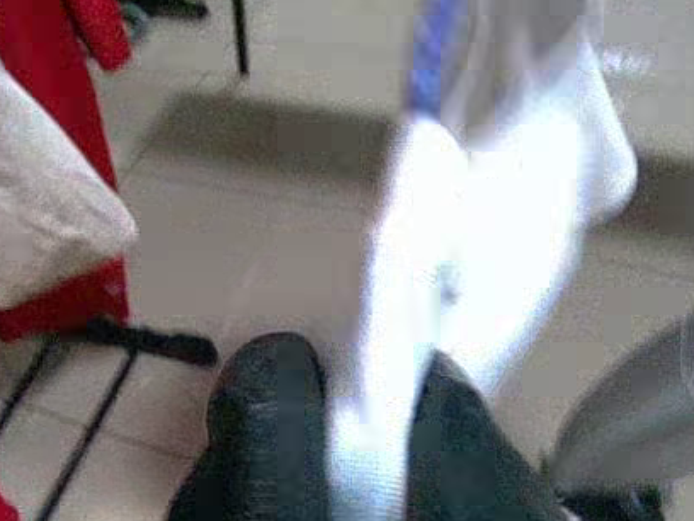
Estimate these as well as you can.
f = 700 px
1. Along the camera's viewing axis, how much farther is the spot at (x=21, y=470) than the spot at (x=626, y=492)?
0.345m
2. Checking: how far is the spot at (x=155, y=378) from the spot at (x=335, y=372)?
0.940m
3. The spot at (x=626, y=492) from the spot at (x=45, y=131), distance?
0.558m
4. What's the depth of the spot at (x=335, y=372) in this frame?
0.075m
